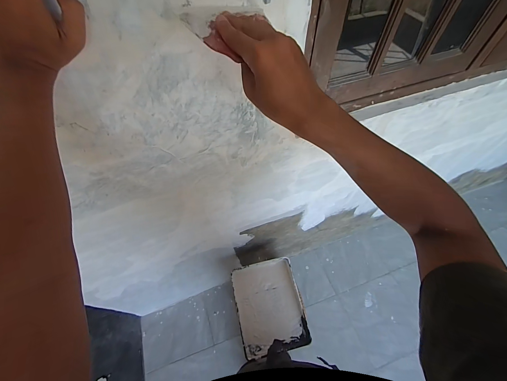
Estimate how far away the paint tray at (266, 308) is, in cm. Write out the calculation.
Edge pixels: (267, 260), (289, 350)
Actual span ~ 40.3 cm
Apparent span = sqrt((289 - 267)**2 + (350 - 260)**2) = 93 px
Focal length ~ 230 px
Distance from the camera = focal length * actual span / apparent span = 230 * 40.3 / 93 = 99.7 cm
